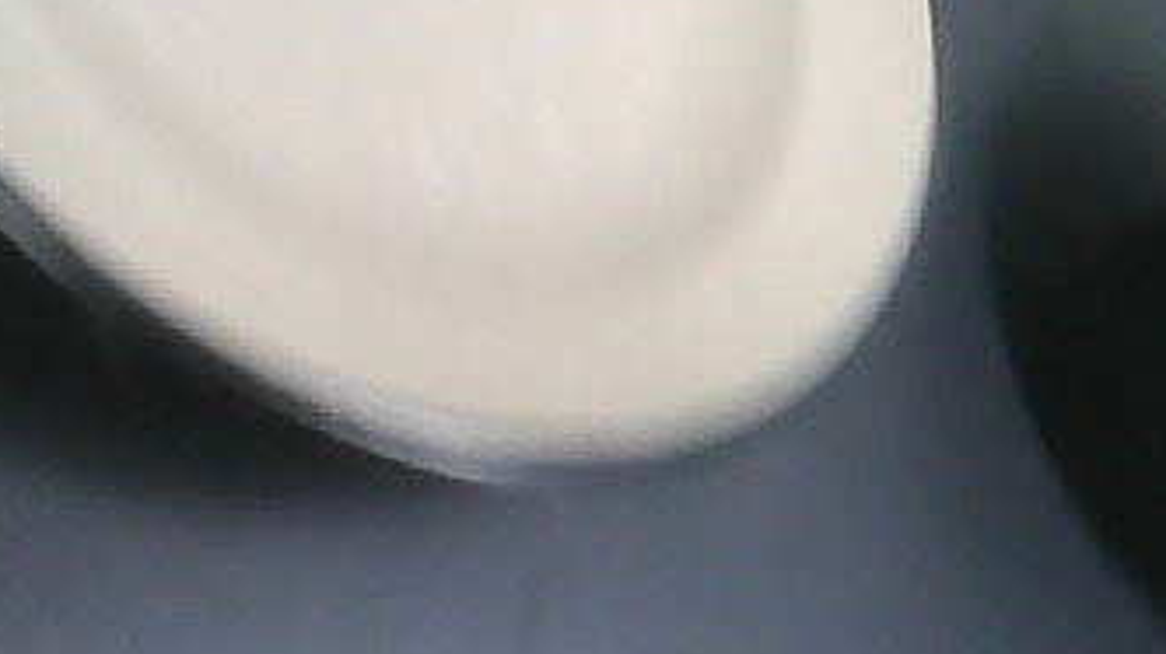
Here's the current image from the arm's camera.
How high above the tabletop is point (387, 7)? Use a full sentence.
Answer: Measured up from the tabletop, point (387, 7) is at 4.6cm.
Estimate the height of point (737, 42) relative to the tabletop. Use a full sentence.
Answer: Measured up from the tabletop, point (737, 42) is at 5.1cm.
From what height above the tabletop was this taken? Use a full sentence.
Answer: The lens's height over the tabletop is 27.0cm.
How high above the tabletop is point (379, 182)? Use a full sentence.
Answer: Relative to the tabletop, the height of point (379, 182) is 4.9cm.
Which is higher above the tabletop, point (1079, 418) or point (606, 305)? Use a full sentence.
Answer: The one that's higher is point (606, 305).
